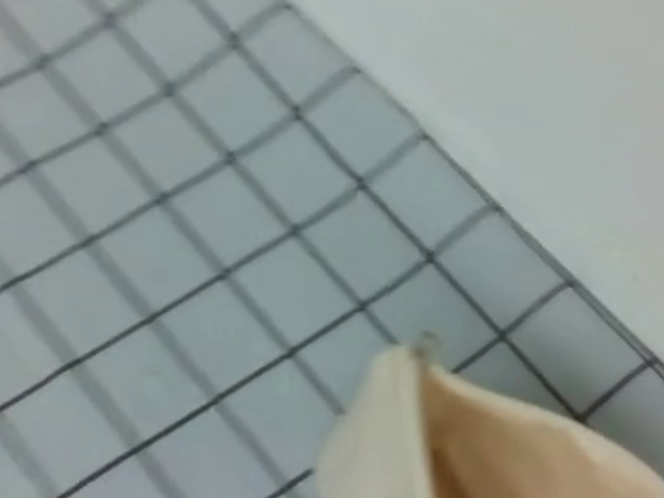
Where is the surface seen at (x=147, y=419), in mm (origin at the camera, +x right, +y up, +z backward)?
(-82, -76, -516)

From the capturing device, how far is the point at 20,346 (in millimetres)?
528

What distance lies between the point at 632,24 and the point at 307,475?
0.750 feet

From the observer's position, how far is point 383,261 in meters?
0.567

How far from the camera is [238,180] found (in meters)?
0.582

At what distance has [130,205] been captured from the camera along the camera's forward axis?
0.569 meters

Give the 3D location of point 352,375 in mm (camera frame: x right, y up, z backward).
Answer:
(9, -58, -535)

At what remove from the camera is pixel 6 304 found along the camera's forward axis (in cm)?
53.8

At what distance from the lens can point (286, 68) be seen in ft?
2.028

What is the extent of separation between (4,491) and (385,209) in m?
0.225

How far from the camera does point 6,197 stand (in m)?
0.566

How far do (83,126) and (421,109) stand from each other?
0.553 feet

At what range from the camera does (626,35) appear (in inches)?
17.03

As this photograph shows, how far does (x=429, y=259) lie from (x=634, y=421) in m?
0.122

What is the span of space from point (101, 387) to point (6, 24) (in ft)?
0.701

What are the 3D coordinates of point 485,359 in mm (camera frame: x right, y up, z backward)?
(71, -51, -541)

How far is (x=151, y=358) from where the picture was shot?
1.740 ft

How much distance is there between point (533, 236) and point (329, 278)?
0.327 feet
